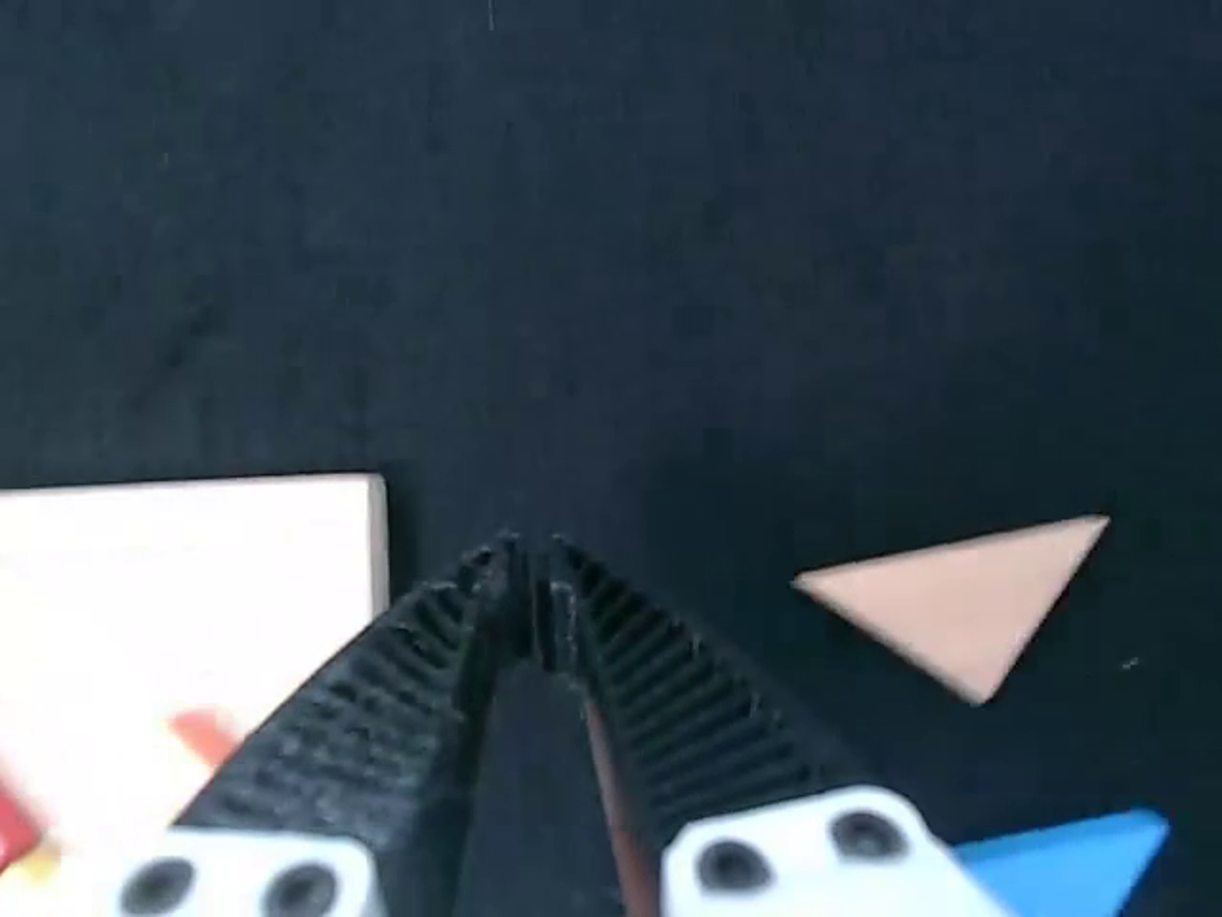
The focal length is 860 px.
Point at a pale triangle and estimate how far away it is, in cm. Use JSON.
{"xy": [965, 604], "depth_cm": 14.5}
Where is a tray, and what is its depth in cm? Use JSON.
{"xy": [289, 554], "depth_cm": 15.4}
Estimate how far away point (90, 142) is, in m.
0.166
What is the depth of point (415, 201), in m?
0.161
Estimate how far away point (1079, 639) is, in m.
0.146
